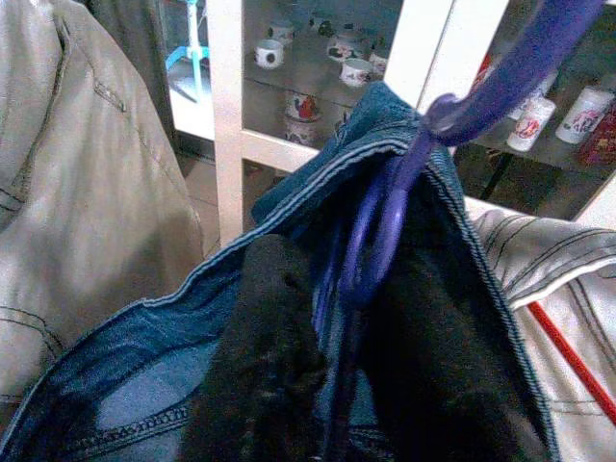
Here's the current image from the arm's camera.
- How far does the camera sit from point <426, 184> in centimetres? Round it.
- 8cm
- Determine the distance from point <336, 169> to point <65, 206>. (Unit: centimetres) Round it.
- 23cm
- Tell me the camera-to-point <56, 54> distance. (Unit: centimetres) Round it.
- 24cm
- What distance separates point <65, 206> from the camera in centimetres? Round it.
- 25cm
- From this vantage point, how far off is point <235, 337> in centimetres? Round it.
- 6cm
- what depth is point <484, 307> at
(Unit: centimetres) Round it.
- 8cm
